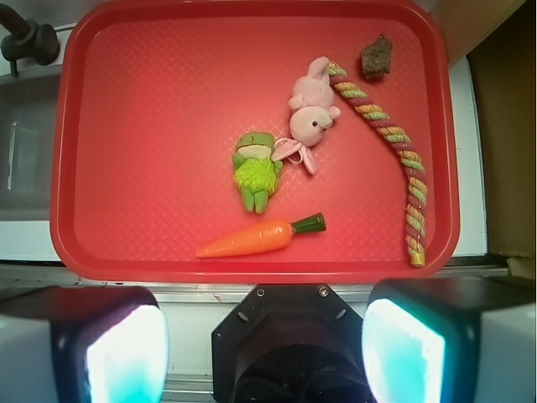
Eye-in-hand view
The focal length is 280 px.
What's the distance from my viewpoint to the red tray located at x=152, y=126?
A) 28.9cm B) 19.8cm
A) 28.9cm
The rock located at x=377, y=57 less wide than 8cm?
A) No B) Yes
B) Yes
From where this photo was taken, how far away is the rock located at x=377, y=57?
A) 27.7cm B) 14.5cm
A) 27.7cm
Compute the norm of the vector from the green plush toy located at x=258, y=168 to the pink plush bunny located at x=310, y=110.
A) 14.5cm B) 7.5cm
B) 7.5cm
